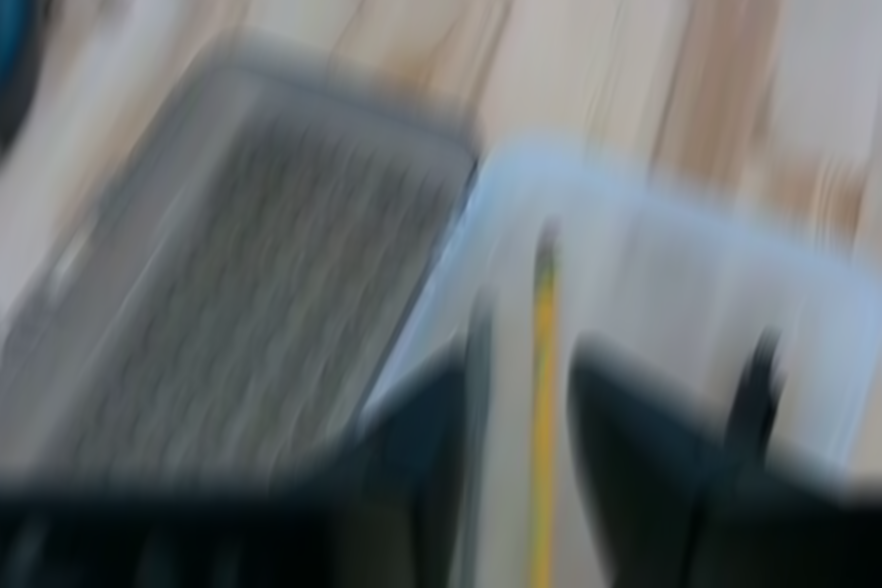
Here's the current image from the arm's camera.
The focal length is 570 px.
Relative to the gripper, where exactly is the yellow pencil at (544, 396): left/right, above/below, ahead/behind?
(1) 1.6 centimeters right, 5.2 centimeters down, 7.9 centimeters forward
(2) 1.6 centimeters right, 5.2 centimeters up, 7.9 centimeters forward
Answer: 1
